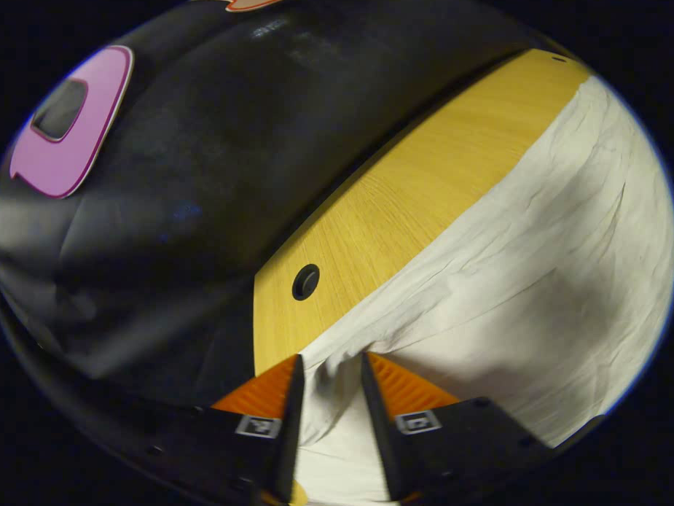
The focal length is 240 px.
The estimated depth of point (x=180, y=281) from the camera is 353 millimeters.
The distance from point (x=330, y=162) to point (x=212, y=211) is 190 millimeters.
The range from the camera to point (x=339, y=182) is 351 millimeters.
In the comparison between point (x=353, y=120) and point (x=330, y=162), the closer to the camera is point (x=353, y=120).
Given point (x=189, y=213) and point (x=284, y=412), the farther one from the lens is point (x=189, y=213).
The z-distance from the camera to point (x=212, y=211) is 298 millimeters.
